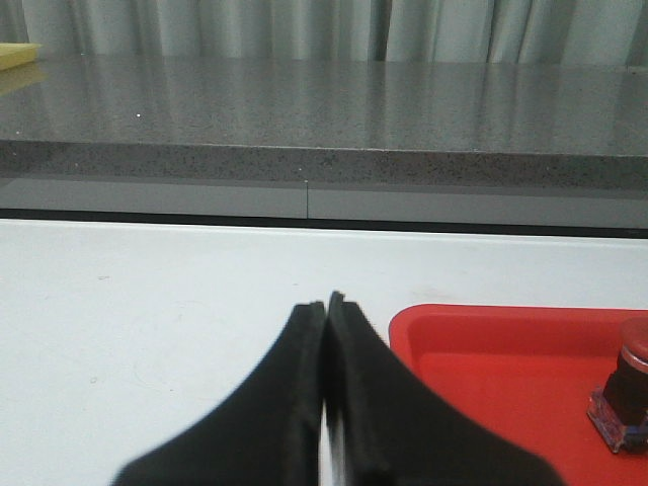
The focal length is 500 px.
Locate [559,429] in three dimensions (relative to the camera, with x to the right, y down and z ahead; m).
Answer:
(0.149, 0.133, 0.318)

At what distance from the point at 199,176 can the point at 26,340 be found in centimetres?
23.2

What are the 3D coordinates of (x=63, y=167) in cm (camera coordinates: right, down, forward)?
(-29.0, -5.9, 55.4)

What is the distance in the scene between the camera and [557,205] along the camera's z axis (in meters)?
0.547

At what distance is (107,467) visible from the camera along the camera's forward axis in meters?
0.292

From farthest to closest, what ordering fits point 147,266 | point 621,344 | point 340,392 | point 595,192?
1. point 595,192
2. point 147,266
3. point 621,344
4. point 340,392

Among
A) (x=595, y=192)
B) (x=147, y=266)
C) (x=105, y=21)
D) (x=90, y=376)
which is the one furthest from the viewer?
(x=105, y=21)

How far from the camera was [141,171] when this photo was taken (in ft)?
1.806

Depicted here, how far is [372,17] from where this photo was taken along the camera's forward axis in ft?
3.487

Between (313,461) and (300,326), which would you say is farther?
(300,326)

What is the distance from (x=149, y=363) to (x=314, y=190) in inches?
10.27

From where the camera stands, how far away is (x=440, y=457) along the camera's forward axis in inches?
2.44

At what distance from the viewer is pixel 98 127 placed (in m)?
0.590

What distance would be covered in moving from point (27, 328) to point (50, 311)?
0.024m

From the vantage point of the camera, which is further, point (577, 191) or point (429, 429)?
point (577, 191)

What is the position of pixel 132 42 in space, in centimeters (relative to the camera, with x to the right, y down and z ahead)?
(-44.7, -41.4, 116.0)

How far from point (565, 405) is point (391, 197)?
27.9 centimetres

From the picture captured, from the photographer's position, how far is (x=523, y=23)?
3.459 feet

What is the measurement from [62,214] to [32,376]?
0.278 m

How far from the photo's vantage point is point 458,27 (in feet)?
3.487

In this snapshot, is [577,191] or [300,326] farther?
[577,191]

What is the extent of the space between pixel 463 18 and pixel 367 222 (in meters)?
0.685

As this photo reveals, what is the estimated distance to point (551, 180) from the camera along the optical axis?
1.714ft
